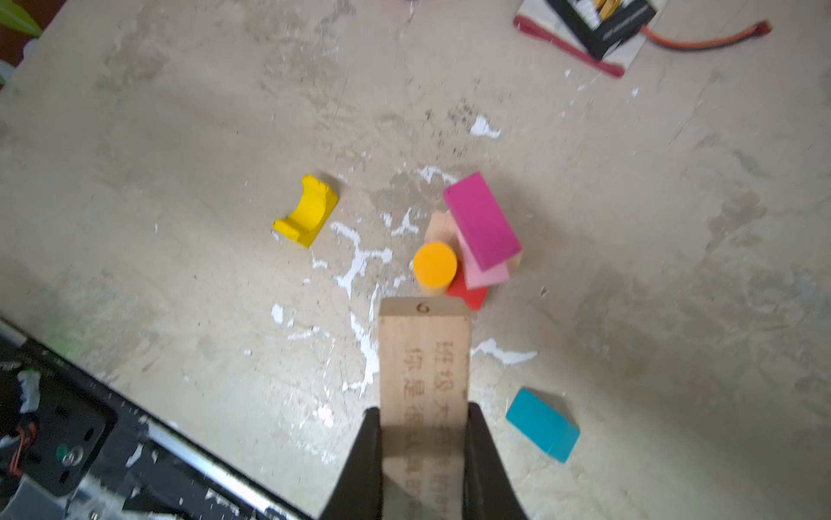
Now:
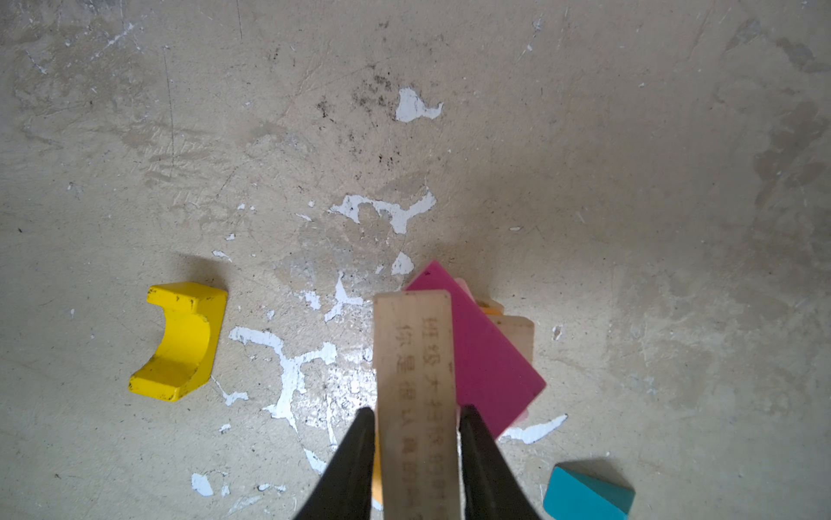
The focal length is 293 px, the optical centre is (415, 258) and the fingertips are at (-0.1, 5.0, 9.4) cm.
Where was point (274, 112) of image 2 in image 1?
[399, 109]
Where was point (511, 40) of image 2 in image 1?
[552, 107]
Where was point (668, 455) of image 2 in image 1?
[612, 412]
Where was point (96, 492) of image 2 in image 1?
[213, 295]
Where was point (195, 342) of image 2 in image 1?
[312, 217]
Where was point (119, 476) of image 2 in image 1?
[230, 290]
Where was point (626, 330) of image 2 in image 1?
[594, 306]
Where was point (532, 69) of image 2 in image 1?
[562, 126]
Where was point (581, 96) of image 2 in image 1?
[591, 149]
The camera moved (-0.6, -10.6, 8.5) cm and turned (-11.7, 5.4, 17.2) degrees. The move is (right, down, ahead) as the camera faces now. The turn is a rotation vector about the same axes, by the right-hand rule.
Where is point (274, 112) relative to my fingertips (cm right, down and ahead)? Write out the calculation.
Same point in image 1: (399, 109)
Lens distortion: small, but non-square pixels can throw off triangulation
Depth by eye ~ 19.2 cm
Right of the camera ~ -9.3 cm
Down from the camera ~ -9.0 cm
Offset = (right, down, depth) - fingertips = (-9.3, -9.0, 19.2) - (-0.1, 5.0, 9.4) = (-9.2, -14.0, 9.8) cm
Is that point where the fingertips would close? no
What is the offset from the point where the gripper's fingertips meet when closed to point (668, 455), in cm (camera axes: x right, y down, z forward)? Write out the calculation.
Same point in image 1: (612, 412)
Lens distortion: small
Without the rotation = (612, 412) rotated by (11.7, -5.4, -17.2) degrees = (588, 285)
Disparity in y = 285 - 455 = -170 px
Pixels from centre = 285 - 258 = 27 px
Depth = (focal length * move down - pixels from centre * move ahead) / disparity = (293 * (-10.6) - 27 * 8.5) / (-170) = (-3105.8 - 229.5) / (-170) = -3335.3 / (-170) = 19.6 cm
Right of the camera ~ 17.0 cm
Down from the camera ~ 12.4 cm
Offset = (right, down, depth) - fingertips = (17.0, 12.4, 19.6) - (-0.1, 5.0, 9.4) = (17.1, 7.4, 10.2) cm
Is that point where the fingertips would close? no
